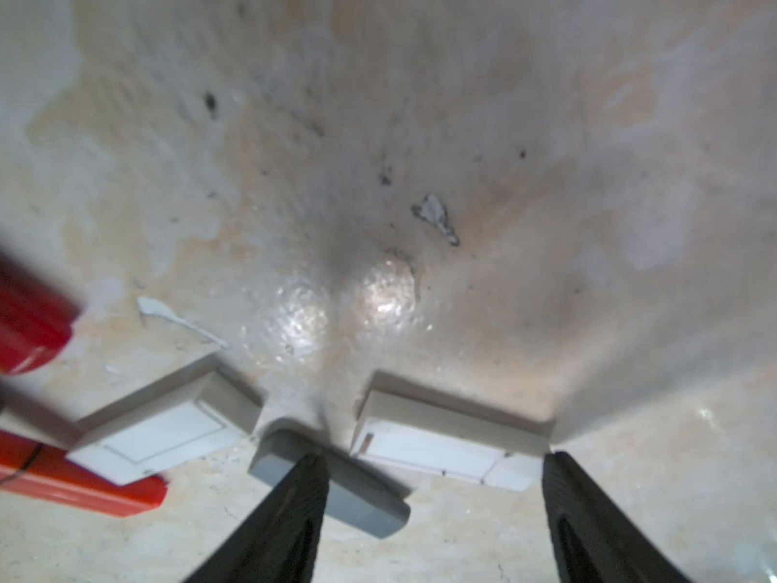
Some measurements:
> How far left or right of the fingertips is the orange usb stick at x=44, y=466 (inches)?
4.2 to the left
> Could you estimate how far the grey usb stick at x=372, y=504 is from the fingertips of the gripper (inches)? Leave out the unit.
1.0
> Move the jaws to point at the flat white usb flash drive at x=443, y=446: how far each way (inches)?
0.2 to the right, then 0.4 up
> distance camera the flat white usb flash drive at x=443, y=446
(in inches) Leave out the unit.
3.6
